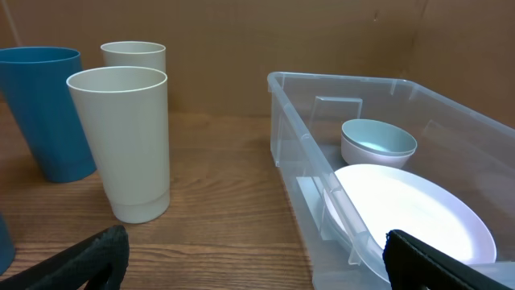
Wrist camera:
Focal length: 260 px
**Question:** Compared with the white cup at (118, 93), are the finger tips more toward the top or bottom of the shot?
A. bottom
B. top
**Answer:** A

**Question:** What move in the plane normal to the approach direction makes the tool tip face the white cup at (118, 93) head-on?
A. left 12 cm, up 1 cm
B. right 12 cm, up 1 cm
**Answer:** A

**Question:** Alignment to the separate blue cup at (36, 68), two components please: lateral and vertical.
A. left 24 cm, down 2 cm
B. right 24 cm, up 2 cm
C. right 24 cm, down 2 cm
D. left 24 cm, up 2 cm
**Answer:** D

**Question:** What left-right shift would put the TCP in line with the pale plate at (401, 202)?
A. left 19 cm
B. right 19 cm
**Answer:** B

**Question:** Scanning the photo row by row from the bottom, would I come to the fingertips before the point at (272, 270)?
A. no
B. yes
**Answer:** A

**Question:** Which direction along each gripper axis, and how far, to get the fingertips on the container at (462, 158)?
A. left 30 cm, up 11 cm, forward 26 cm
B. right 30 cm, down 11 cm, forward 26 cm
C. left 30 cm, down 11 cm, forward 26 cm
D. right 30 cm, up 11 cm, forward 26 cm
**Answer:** B

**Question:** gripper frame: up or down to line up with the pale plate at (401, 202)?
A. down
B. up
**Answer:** A

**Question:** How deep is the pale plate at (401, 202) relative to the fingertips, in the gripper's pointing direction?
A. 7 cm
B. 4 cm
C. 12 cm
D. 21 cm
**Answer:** D

